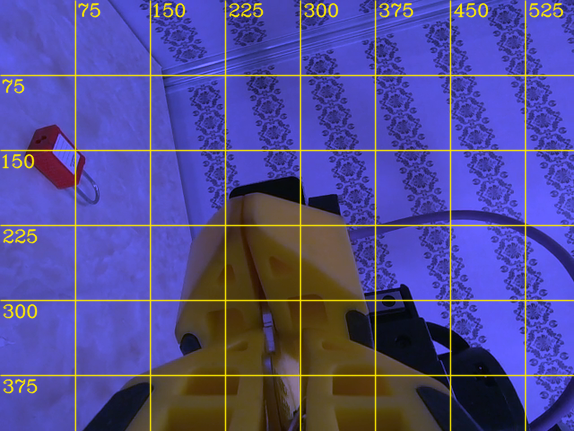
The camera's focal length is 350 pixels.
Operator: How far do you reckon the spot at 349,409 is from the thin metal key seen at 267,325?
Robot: 3.8 centimeters
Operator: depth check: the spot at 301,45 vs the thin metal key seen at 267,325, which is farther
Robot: the spot at 301,45
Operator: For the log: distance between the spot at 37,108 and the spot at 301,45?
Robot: 58.8 centimeters
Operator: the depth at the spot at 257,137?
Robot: 77.0 centimeters
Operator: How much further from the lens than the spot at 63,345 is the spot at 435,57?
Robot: 45.3 centimeters
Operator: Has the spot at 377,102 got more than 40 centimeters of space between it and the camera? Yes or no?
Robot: yes
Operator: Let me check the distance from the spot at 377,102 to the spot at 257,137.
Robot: 26.5 centimeters
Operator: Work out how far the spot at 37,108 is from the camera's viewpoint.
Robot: 33.1 centimeters
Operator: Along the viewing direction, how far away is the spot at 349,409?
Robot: 5.8 centimeters
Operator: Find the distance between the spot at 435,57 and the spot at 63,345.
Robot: 81.8 centimeters
